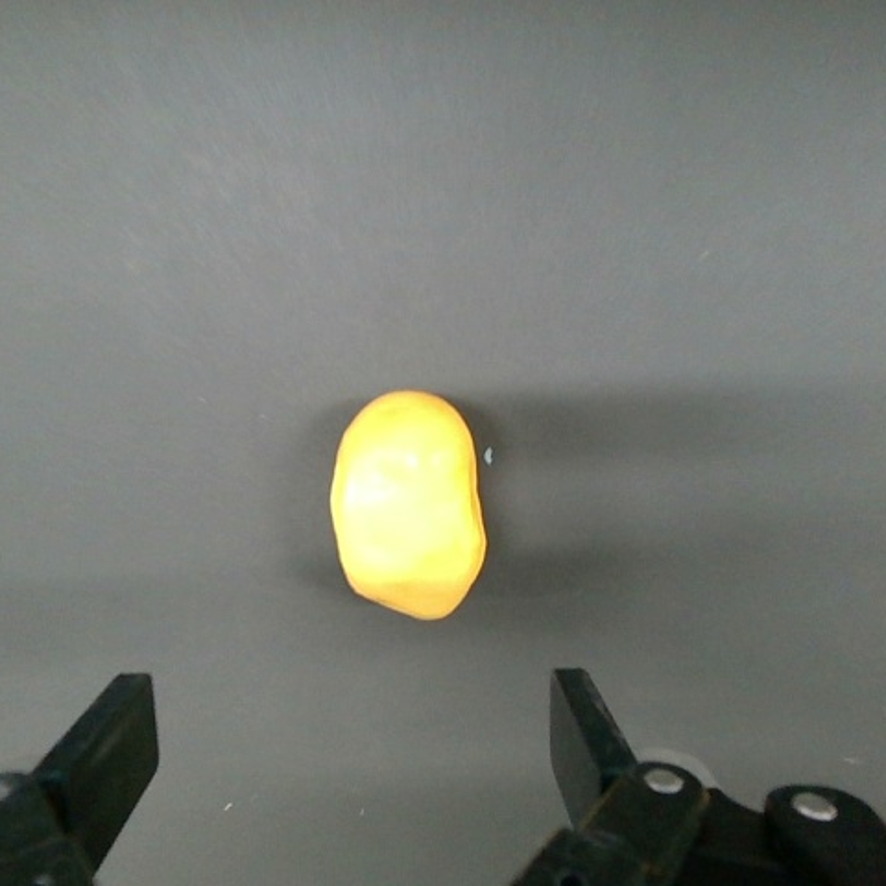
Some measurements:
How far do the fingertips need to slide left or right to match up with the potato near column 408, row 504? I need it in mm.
For the potato near column 408, row 504: 13 millimetres to the right.
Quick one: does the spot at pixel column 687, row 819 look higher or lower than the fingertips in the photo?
In the photo, the spot at pixel column 687, row 819 appears lower than the fingertips.
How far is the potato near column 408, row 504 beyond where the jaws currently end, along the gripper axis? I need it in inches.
I'd say 4 inches.
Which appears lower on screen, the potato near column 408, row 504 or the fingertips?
In the shot, the fingertips appear lower than the potato near column 408, row 504.
